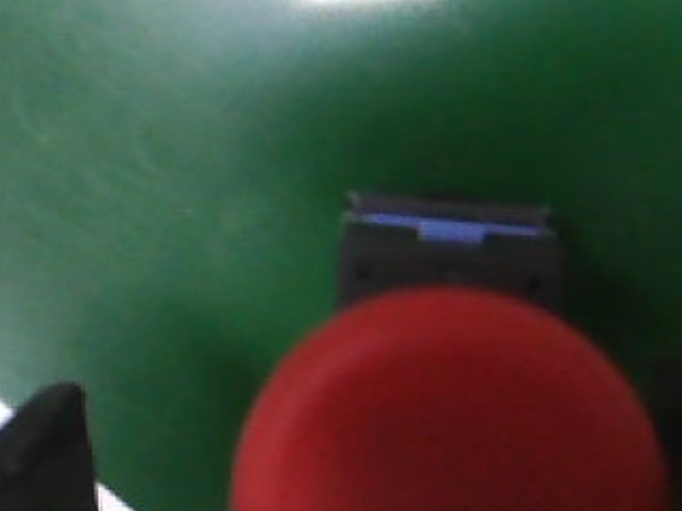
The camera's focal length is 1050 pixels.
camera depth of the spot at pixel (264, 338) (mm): 168
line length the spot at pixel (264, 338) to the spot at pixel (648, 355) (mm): 60
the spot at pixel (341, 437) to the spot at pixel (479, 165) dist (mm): 67
